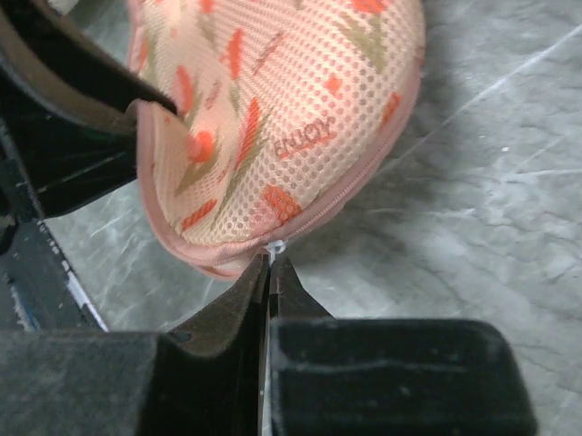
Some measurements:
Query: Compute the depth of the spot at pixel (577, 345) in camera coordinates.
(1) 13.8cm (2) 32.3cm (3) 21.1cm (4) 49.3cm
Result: 1
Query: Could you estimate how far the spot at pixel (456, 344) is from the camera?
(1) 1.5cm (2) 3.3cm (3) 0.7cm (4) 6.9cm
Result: 2
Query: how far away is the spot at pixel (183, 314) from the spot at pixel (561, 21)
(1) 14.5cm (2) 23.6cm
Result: 2
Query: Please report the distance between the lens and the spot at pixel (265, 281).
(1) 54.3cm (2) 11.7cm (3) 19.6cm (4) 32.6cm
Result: 2
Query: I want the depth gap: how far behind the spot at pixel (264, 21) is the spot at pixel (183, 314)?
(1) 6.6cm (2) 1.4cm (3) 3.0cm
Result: 1
